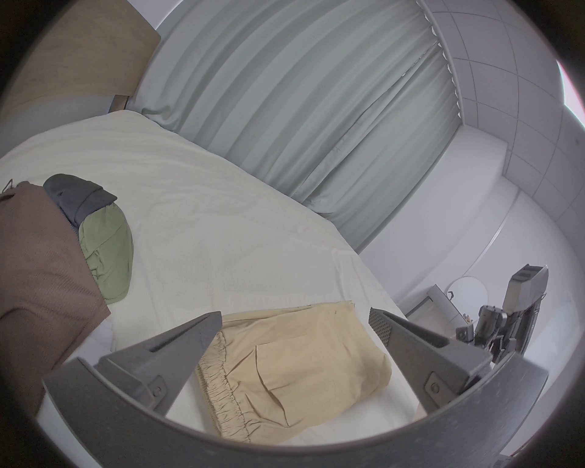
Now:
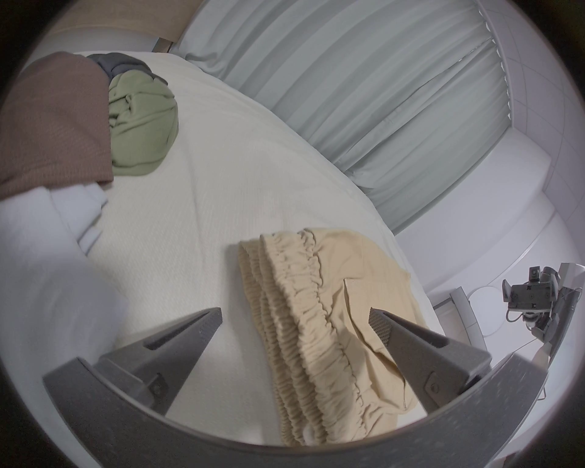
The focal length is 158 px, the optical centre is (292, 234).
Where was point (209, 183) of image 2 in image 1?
[161, 291]
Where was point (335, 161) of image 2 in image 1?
[292, 194]
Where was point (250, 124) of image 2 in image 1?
[194, 200]
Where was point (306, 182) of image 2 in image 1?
[242, 250]
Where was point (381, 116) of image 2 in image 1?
[330, 146]
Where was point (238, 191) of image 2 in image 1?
[181, 291]
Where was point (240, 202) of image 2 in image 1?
[182, 300]
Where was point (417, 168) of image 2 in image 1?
[372, 186]
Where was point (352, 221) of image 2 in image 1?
[292, 270]
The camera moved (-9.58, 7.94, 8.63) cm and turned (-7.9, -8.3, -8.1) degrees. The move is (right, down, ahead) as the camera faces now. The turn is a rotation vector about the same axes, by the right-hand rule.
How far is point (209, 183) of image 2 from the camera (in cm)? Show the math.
Same point in image 1: (161, 291)
Lens distortion: too large to triangulate
Depth by eye: about 13.4 cm
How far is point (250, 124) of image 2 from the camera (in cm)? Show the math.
Same point in image 1: (194, 200)
Lens distortion: too large to triangulate
Depth by eye: about 33.0 cm
